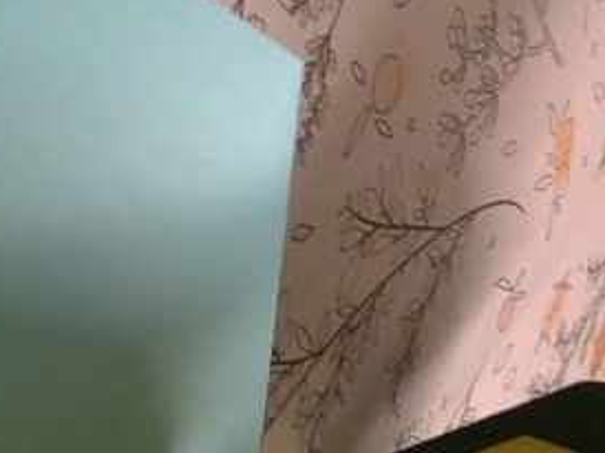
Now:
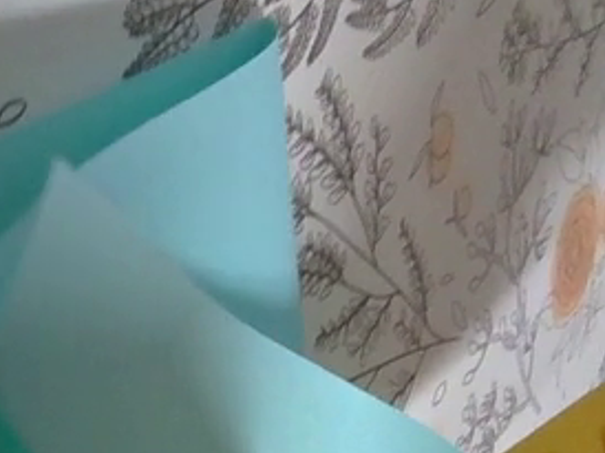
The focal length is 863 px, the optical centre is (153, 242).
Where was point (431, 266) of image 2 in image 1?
out of view
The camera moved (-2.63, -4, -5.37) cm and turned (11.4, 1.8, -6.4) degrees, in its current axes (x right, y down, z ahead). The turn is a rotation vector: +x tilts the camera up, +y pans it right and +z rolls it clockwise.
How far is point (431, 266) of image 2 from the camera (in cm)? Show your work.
Match in image 1: out of view, so can't triangulate
Depth: about 17.1 cm
